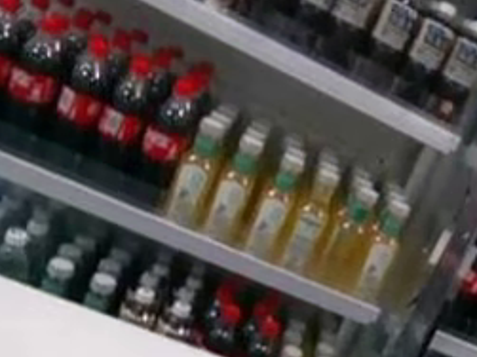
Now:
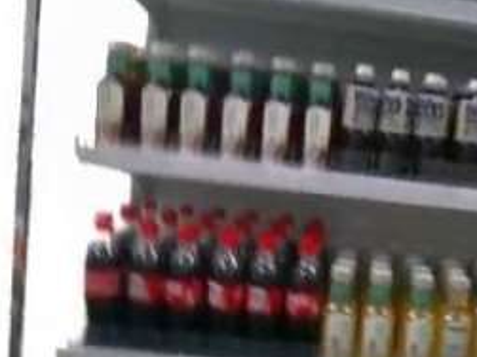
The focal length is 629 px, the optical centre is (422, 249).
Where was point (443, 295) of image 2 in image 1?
[310, 185]
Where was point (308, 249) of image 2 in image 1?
[185, 91]
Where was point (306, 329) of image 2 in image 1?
[158, 171]
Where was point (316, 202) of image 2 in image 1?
[208, 44]
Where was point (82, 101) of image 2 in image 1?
out of view
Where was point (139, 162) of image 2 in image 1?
out of view
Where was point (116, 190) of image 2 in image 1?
out of view
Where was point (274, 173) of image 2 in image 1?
out of view
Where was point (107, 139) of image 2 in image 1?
out of view
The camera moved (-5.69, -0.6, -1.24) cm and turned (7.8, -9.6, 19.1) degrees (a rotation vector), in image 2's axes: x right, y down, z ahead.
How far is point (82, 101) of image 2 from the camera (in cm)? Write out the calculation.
Match in image 1: out of view, so can't triangulate
Estimated depth ≈ 157.6 cm
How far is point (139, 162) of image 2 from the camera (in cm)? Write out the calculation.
Match in image 1: out of view, so can't triangulate
Estimated depth ≈ 109.7 cm
